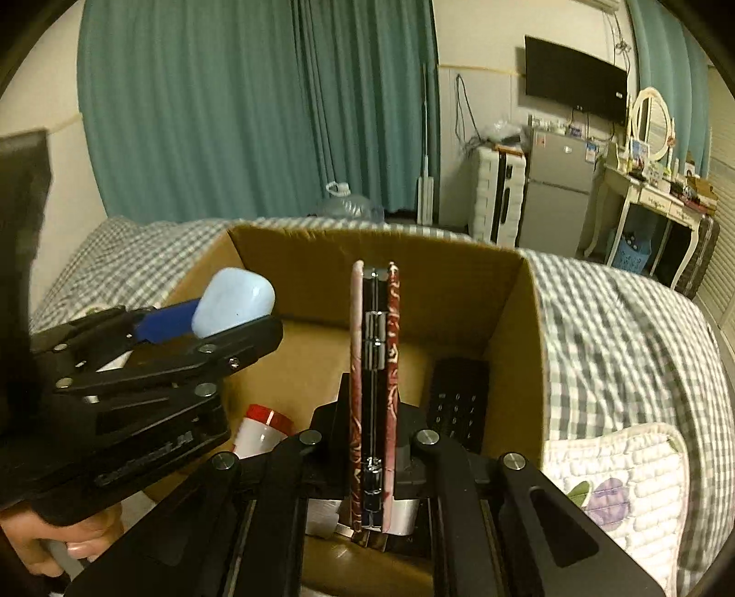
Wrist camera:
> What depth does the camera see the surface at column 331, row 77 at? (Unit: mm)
1475 mm
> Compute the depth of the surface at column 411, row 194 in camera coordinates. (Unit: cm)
193.1 cm
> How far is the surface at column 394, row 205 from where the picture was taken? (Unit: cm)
202.5 cm
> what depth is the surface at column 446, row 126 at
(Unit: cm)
149.5 cm
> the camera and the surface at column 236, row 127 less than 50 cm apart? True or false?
false
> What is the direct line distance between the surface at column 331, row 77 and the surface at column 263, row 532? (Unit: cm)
219.1 cm
